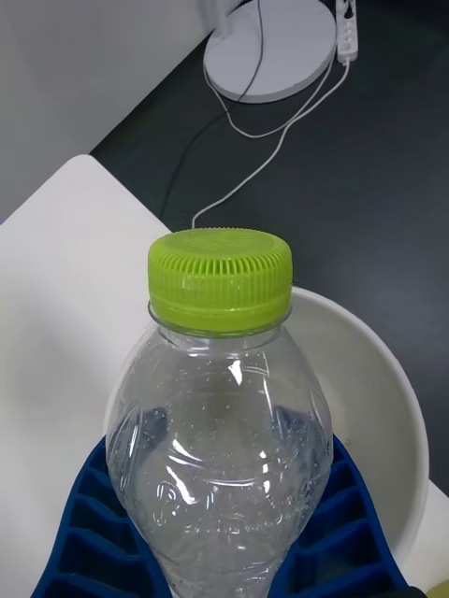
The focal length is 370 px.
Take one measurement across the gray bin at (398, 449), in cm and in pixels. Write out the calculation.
Actual size ≈ 13.8 cm
Edge pixels: (318, 294), (423, 514)
Apparent size = √((423 - 318)² + (514 - 294)²) = 244 px
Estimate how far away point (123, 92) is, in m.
1.60
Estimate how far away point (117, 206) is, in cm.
61.2
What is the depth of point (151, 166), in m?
1.56
